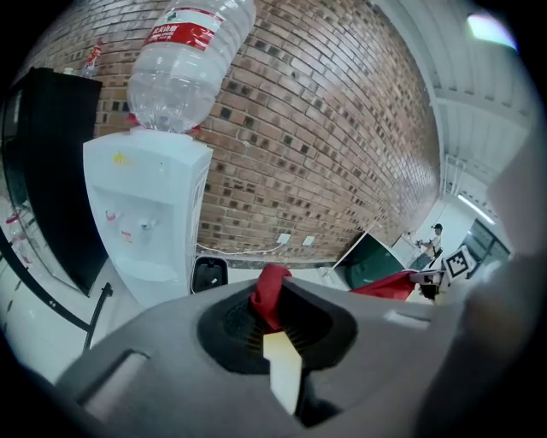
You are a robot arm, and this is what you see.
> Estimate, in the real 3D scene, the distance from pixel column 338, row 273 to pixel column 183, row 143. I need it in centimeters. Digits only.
189.2
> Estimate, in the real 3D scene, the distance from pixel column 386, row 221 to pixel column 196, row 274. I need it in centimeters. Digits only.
220.8
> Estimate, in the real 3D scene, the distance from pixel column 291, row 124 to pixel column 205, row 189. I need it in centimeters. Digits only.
54.4
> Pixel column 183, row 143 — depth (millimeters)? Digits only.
281
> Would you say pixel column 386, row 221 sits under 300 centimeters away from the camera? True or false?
True.
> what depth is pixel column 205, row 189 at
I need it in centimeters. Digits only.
62.2
